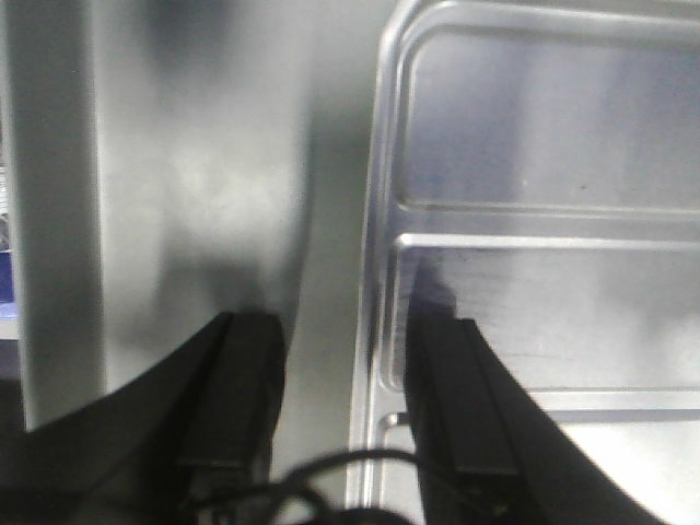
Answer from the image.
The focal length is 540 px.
Input: How far apart are the spot at pixel (527, 412) and the tray at (547, 165) in real space, point to point?
Output: 5.7cm
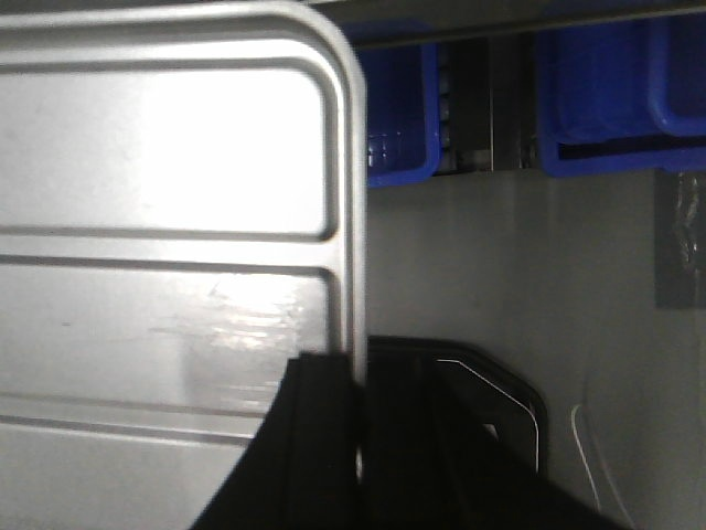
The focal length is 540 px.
Input: How far apart are the spot at pixel (206, 258) and the tray at (167, 221) in real space, point to point?
Output: 1.3cm
